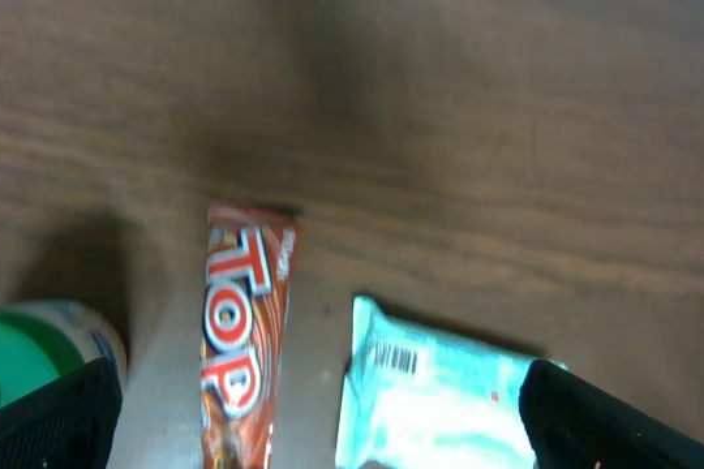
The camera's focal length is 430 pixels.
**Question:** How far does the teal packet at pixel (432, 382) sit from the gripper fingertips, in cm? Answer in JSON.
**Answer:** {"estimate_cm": 14.0}

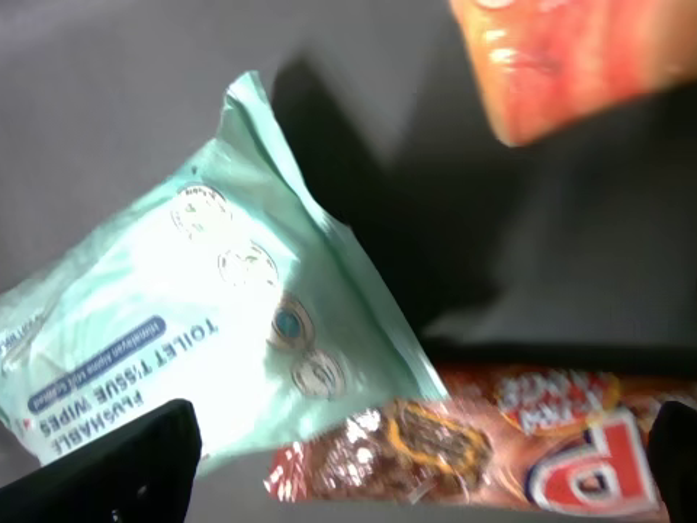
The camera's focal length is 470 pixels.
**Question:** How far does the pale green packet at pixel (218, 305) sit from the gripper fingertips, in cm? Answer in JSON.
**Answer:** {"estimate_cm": 5.6}

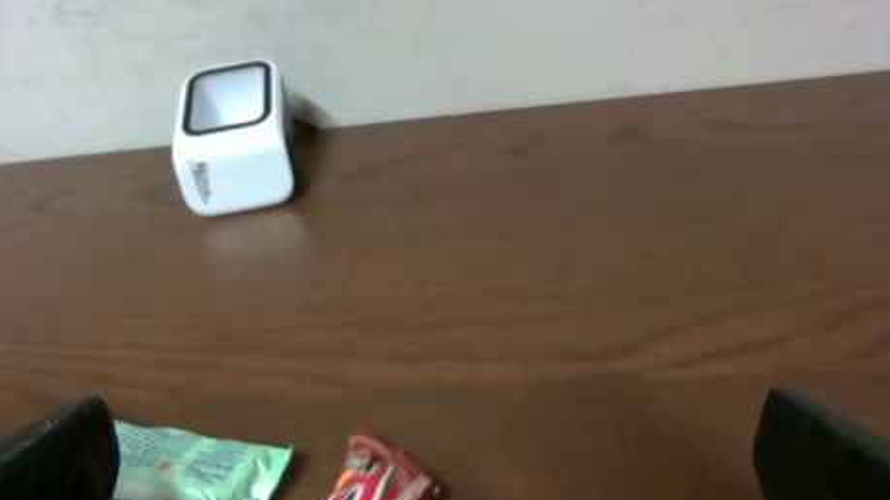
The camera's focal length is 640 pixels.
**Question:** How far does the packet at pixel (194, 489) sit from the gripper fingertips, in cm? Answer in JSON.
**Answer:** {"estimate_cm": 20.3}

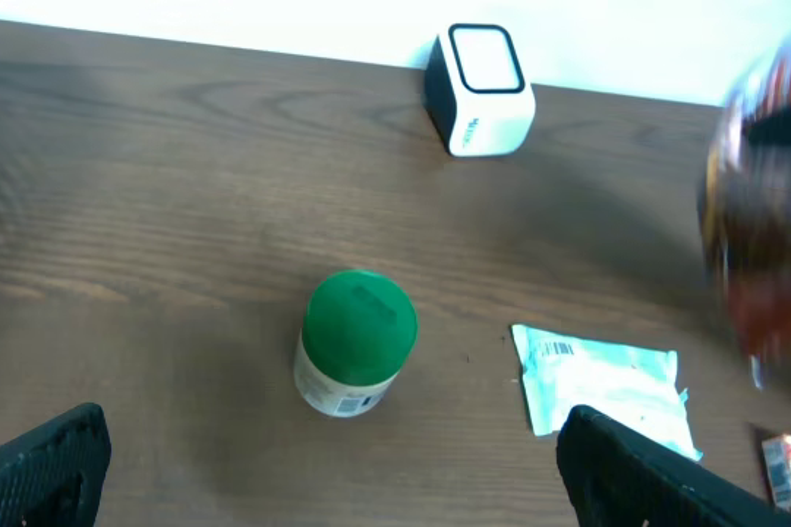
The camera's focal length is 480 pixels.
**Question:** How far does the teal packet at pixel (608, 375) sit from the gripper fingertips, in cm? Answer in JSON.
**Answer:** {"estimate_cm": 31.8}

